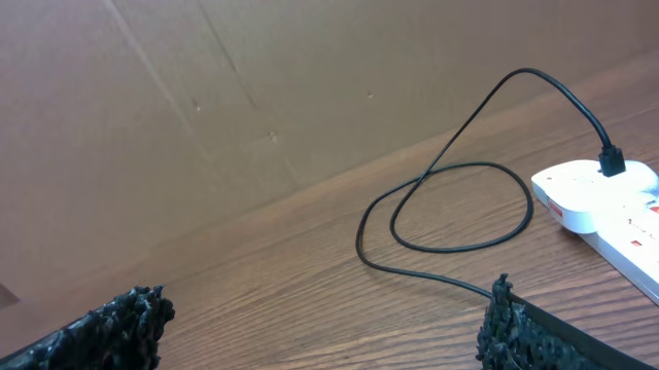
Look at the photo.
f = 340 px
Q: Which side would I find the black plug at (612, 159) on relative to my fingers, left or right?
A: Right, judging by the image.
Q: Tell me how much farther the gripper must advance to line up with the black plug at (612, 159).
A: 168 millimeters or so.
